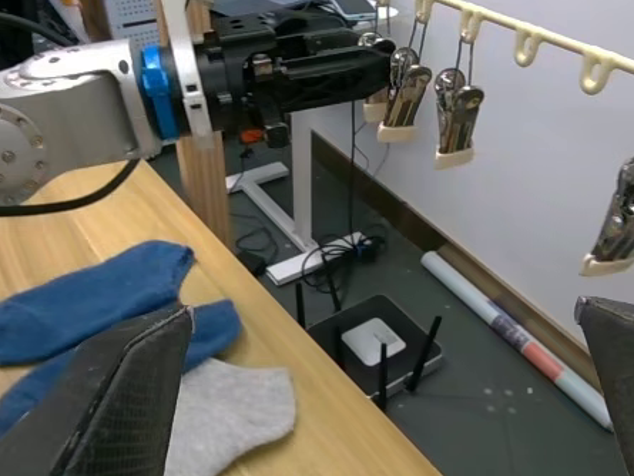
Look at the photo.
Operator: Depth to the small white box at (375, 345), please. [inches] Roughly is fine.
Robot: 52 inches from the camera.
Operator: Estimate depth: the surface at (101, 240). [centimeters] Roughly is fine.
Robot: 62 centimeters, roughly.
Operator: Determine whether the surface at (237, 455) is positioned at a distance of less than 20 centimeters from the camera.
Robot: No
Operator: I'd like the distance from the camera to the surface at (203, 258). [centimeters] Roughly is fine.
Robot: 59 centimeters from the camera.
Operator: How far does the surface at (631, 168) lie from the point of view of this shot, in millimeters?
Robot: Roughly 228 millimeters.
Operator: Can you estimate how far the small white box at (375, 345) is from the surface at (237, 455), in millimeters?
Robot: Straight line: 942 millimeters.
